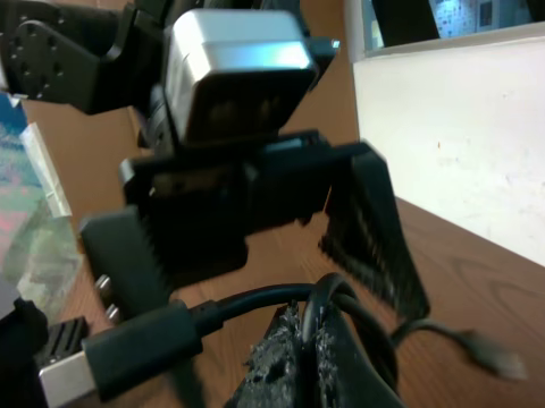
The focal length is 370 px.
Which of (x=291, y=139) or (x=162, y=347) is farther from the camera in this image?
(x=291, y=139)

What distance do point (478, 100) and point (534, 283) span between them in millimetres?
326

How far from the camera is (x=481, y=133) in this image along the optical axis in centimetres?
64.0

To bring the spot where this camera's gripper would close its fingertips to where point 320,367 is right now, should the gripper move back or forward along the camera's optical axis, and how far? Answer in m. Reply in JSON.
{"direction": "back", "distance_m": 0.029}

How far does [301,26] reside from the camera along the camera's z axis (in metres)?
0.124

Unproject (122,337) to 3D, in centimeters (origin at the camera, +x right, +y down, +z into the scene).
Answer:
(-4.5, 4.0, 11.5)

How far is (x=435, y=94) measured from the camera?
73.8cm

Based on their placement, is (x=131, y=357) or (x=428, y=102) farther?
(x=428, y=102)

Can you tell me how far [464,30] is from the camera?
68.4 centimetres

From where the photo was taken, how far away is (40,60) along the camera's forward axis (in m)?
0.214

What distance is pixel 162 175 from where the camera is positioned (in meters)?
0.160

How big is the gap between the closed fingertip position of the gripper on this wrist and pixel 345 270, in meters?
0.113

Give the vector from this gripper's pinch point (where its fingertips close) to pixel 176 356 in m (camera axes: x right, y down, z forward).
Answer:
(-0.036, 0.013, 0.022)

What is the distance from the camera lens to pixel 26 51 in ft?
0.704

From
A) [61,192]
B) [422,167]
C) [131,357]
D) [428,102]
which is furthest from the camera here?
[61,192]

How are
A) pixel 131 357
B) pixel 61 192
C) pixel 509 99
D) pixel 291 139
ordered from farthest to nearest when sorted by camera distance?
pixel 61 192 > pixel 509 99 > pixel 291 139 > pixel 131 357

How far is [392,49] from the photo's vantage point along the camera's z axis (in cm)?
88.8

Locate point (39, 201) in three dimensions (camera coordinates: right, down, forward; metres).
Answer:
(-0.572, -0.007, 0.941)

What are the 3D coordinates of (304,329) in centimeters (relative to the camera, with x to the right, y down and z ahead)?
(0.7, 2.8, 8.2)

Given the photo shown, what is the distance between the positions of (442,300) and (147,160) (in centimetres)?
52.4

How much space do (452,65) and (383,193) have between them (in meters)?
0.636

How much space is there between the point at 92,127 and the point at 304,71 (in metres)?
0.897

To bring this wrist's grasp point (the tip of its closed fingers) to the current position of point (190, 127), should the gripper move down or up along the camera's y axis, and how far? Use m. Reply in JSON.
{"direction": "up", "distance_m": 0.061}

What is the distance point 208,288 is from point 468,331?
44.6cm

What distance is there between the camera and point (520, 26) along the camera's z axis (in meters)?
0.546

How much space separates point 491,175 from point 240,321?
0.511m

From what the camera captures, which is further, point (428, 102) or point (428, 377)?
point (428, 102)
